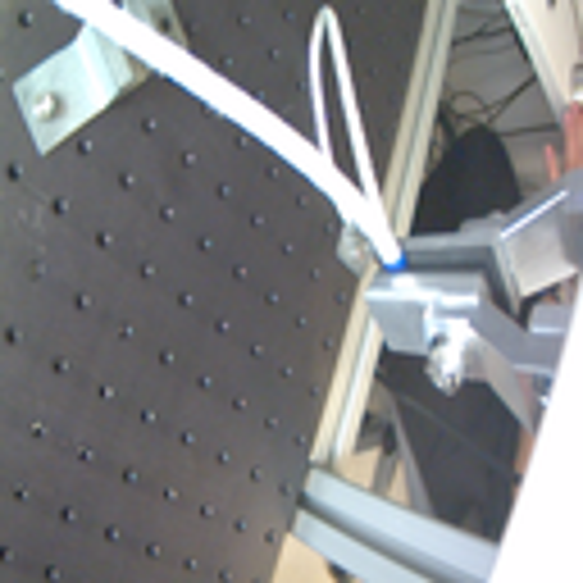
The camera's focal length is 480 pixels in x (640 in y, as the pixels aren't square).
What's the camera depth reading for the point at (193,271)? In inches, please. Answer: 9.7
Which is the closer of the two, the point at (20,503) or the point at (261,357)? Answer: point at (20,503)
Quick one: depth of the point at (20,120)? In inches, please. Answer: 7.5
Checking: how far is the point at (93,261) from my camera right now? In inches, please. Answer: 8.4
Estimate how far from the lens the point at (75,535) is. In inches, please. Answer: 8.2
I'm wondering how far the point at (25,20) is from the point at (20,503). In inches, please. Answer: 6.6
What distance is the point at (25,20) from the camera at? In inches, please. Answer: 7.5
